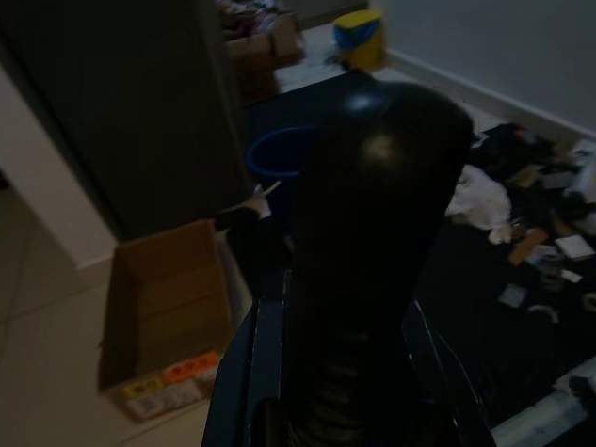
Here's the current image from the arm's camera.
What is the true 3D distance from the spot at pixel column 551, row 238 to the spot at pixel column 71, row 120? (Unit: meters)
approximately 1.334 m
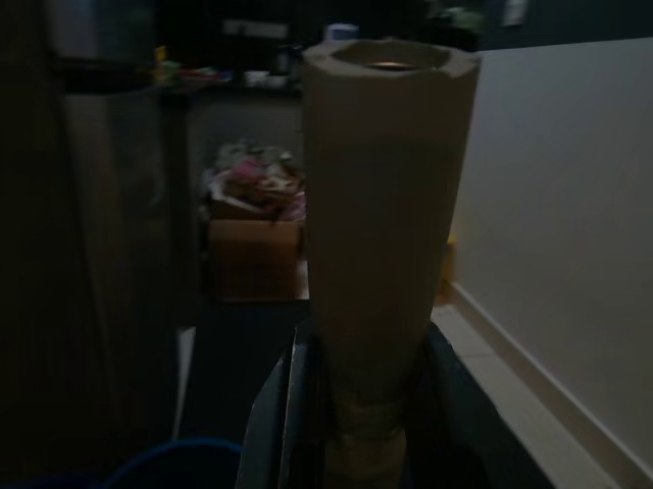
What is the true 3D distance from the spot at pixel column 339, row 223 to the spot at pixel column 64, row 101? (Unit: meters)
approximately 0.593 m
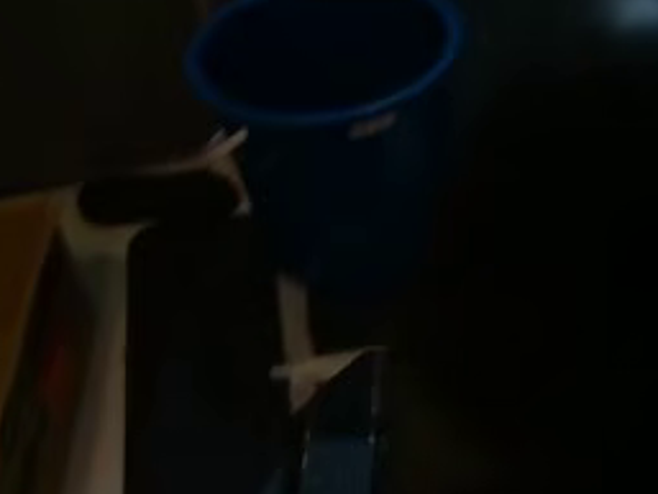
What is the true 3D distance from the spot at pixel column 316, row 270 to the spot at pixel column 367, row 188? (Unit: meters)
approximately 0.137 m
